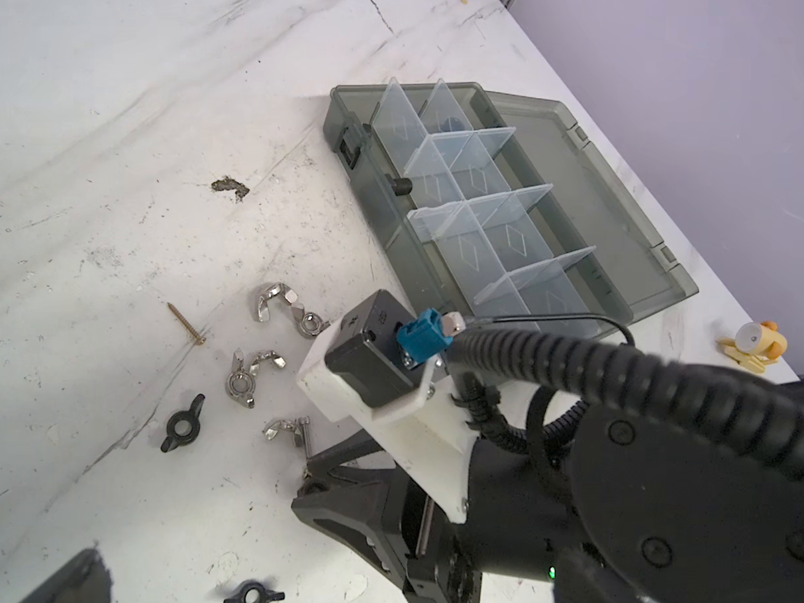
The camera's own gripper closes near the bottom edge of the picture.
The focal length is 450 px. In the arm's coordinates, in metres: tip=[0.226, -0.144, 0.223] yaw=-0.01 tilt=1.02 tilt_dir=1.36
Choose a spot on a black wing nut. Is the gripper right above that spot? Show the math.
Black wing nut: pixel (253, 597)
Spot straight below the gripper: (224, 596)
Error right in the image ≈ 0.017 m
Error up in the image ≈ -0.001 m
Image right, in the arm's axes = (cos(yaw), sin(yaw)) = (cos(-0.01), sin(-0.01)) = (1.000, -0.010)
Image up, in the arm's axes = (-sin(yaw), cos(yaw)) = (0.010, 1.000)
Move = error right × image right + error up × image up = 0.017 × (1.000, -0.010) + (-0.001) × (0.010, 1.000) = (0.017, -0.001) m
New position = tip + move = (0.226, -0.144) + (0.017, -0.001) = (0.243, -0.145) m
Length of the move = √(0.017² + (-0.001)²) = 0.017 m
Lined up (within 0.02 m)? 0.017 < 0.02, so yes
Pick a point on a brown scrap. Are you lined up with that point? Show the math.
Brown scrap: pixel (227, 185)
Spot straight below the gripper: (224, 596)
Error right in the image ≈ -0.033 m
Error up in the image ≈ 0.292 m
Image right, in the arm's axes = (cos(yaw), sin(yaw)) = (cos(-0.01), sin(-0.01)) = (1.000, -0.010)
Image up, in the arm's axes = (-sin(yaw), cos(yaw)) = (0.010, 1.000)
Move = error right × image right + error up × image up = -0.033 × (1.000, -0.010) + 0.292 × (0.010, 1.000) = (-0.030, 0.292) m
New position = tip + move = (0.226, -0.144) + (-0.030, 0.292) = (0.196, 0.148) m
Length of the move = √((-0.030)² + 0.292²) = 0.294 m
Lined up (within 0.02 m)? 0.294 ≥ 0.02, so no
